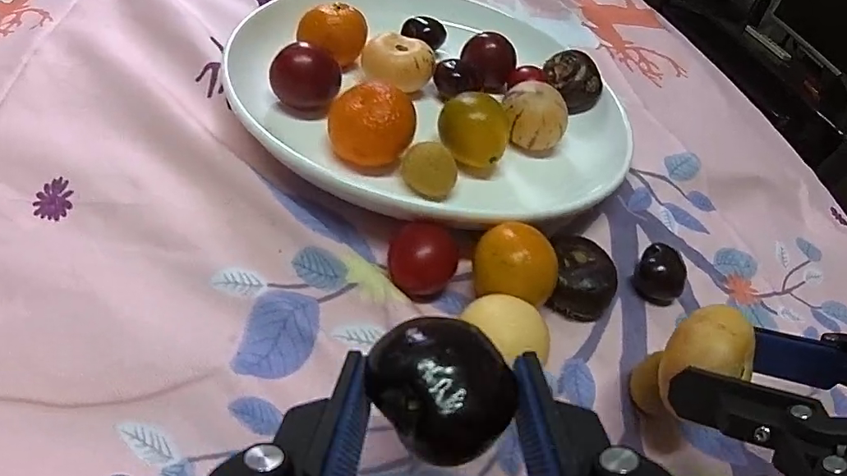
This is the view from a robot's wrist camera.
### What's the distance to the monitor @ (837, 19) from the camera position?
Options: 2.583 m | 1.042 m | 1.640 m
1.042 m

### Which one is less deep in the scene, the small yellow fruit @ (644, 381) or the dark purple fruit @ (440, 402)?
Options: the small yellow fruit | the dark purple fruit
the dark purple fruit

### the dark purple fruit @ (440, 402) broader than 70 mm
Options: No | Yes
No

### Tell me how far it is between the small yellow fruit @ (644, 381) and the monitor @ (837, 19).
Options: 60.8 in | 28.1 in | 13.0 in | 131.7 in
60.8 in

